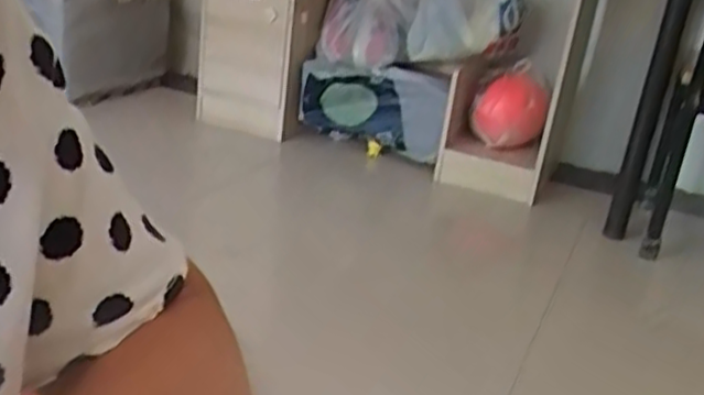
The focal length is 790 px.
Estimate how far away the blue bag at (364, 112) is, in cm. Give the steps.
Edge pixels: (301, 91), (443, 121)
Actual size ≈ 35.3 cm
Size in the image = √((443 - 301)² + (121 - 91)²) = 145 px
Distance = focal length · actual size / size in the image = 790 · 35.3 / 145 = 192.3 cm
